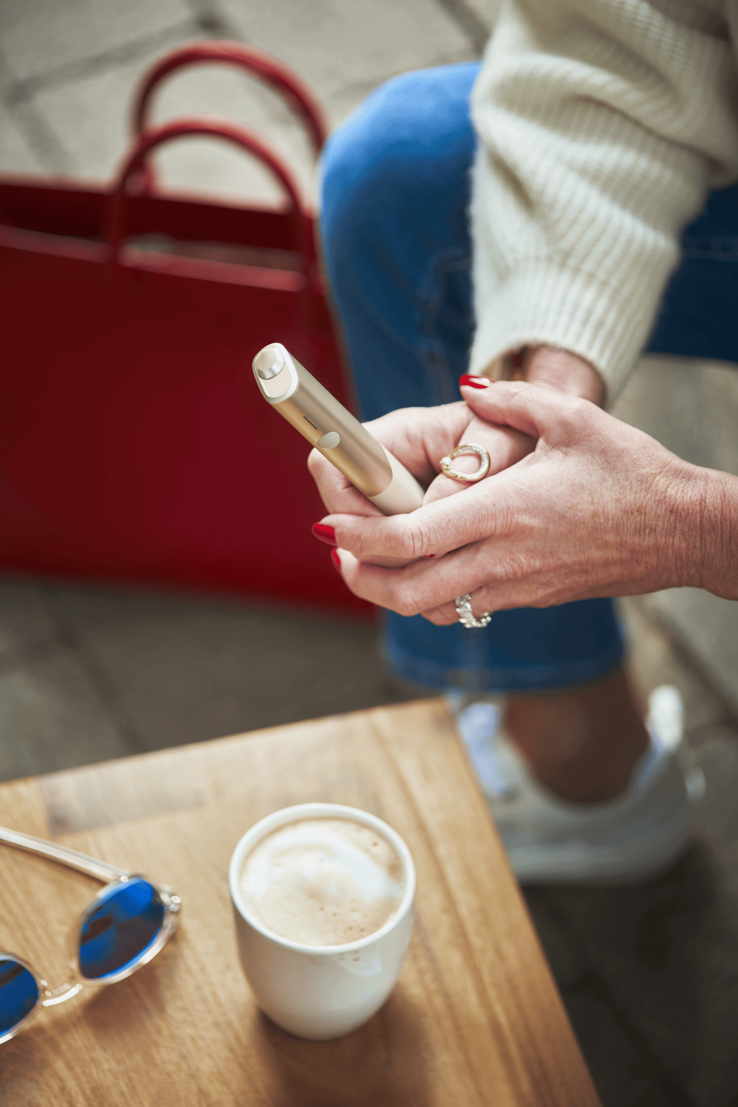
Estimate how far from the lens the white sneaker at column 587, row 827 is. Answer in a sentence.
That's 103.5 centimeters.

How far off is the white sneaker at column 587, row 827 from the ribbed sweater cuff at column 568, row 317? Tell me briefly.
approx 46.0 centimeters

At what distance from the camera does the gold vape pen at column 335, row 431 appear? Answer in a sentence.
The camera is 57.9 centimeters from the gold vape pen at column 335, row 431.

